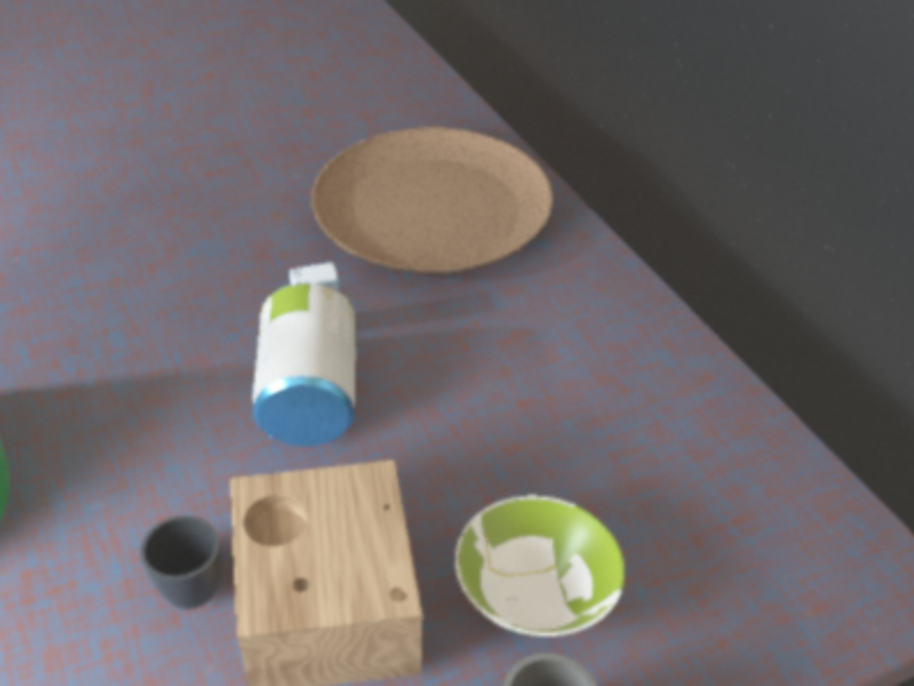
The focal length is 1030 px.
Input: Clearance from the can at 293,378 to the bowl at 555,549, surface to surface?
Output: 12.8 cm
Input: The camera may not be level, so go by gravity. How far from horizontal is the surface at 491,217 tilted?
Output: 0 degrees
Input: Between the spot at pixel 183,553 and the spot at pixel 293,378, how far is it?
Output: 14.2 cm
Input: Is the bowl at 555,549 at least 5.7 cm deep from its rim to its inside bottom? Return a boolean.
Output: false
